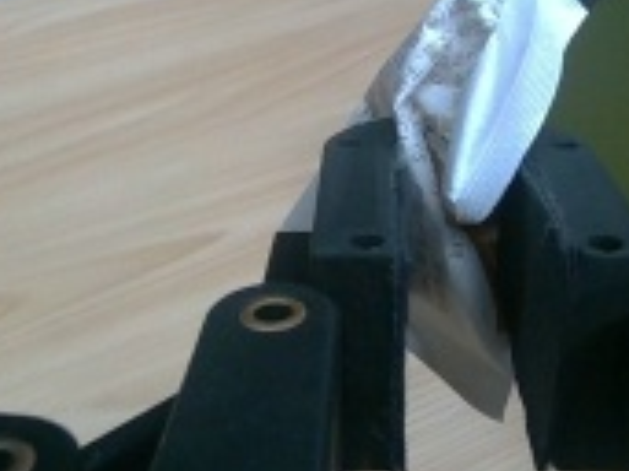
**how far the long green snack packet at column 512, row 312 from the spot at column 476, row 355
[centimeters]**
Can't see any long green snack packet

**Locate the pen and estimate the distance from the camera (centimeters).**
No pen visible

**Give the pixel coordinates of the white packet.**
column 480, row 101

